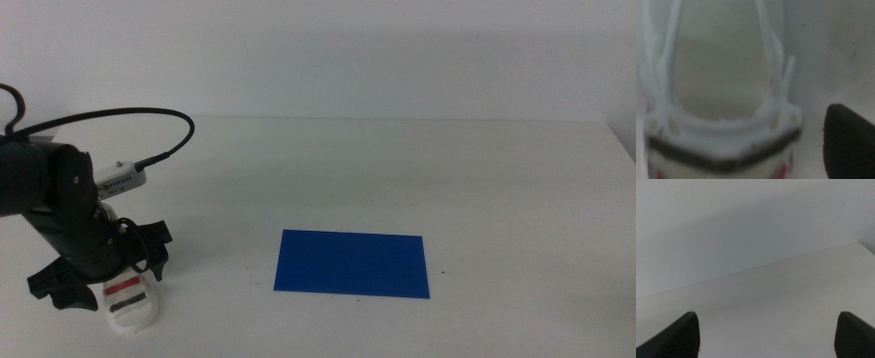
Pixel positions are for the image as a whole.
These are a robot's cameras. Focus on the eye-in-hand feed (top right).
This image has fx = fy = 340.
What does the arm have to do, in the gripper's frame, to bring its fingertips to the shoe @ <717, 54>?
left by 0.2 cm, then up by 2.0 cm, then forward by 2.0 cm

